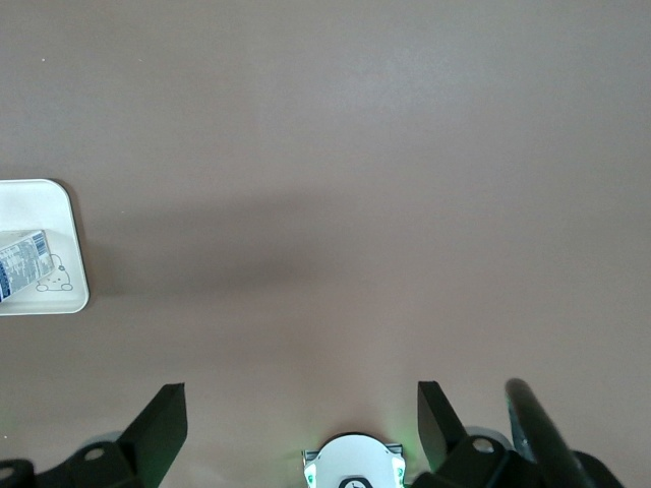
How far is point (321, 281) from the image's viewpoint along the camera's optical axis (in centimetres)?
63.5

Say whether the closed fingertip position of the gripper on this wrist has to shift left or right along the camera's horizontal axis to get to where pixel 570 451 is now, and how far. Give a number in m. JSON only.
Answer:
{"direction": "right", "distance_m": 0.072}

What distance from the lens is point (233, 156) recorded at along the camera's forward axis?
1.911ft

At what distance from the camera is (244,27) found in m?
0.535

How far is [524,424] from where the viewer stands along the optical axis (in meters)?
0.118

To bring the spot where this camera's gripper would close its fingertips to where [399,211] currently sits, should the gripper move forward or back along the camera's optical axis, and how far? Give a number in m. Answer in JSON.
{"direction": "forward", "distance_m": 0.440}

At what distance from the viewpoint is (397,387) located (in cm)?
68.8

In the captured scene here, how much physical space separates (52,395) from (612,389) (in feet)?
3.266

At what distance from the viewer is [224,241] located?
618 millimetres

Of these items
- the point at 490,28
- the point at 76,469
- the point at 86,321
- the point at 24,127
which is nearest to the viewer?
the point at 76,469

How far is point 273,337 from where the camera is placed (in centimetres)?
66.3

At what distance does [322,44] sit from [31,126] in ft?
1.453

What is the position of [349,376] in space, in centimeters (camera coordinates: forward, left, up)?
(68.3, -3.7, -22.8)

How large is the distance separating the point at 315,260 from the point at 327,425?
1.032 ft

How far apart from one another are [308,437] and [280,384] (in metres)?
0.123

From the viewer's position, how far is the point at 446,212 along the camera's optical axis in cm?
60.3

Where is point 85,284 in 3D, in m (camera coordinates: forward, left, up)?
(0.635, 0.394, -0.063)

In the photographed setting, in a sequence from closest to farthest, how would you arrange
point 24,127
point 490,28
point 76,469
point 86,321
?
1. point 76,469
2. point 490,28
3. point 24,127
4. point 86,321

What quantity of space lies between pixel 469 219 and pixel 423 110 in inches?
7.03

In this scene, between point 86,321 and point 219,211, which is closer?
point 219,211

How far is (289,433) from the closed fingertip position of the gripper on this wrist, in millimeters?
625

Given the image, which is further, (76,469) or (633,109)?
(633,109)

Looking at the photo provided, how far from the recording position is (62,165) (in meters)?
0.588

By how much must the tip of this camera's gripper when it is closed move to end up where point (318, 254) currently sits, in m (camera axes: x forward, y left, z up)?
(0.459, 0.004, 0.045)

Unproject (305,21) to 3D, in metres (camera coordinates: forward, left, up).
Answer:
(0.532, 0.031, 0.305)

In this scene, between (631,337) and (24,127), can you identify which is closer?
(24,127)

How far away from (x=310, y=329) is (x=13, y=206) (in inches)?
19.71
